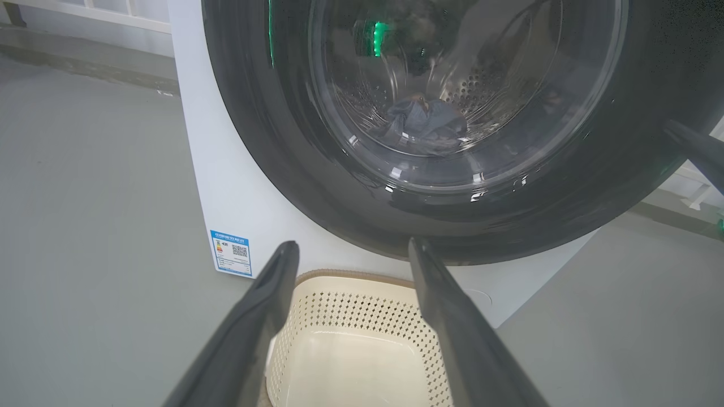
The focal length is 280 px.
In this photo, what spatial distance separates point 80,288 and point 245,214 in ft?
1.095

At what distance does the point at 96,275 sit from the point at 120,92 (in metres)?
0.767

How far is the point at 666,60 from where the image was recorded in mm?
222

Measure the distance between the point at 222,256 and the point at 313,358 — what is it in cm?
23.7

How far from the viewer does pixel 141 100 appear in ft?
2.997

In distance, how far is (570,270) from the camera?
2.371ft

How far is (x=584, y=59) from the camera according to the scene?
253mm

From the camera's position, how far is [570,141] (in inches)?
11.23

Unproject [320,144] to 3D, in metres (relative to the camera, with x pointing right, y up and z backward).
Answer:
(-0.048, 0.059, -0.324)

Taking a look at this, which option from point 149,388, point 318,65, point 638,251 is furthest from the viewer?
point 638,251

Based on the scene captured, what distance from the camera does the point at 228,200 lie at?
404mm

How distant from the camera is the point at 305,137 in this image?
31.3 centimetres

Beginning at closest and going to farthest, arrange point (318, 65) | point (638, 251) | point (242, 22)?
point (242, 22)
point (318, 65)
point (638, 251)

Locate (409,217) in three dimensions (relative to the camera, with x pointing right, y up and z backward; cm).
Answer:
(5.9, -2.8, -34.4)

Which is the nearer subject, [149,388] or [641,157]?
[641,157]

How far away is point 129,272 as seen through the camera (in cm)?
49.2

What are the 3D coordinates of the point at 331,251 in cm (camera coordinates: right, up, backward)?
(-4.9, -9.1, -44.8)

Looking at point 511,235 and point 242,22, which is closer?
point 242,22

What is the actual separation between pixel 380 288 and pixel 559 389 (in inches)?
14.82

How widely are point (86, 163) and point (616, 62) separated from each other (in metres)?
1.004

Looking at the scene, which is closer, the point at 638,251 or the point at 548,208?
the point at 548,208

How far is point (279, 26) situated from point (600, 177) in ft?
1.167

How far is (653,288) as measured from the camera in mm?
729
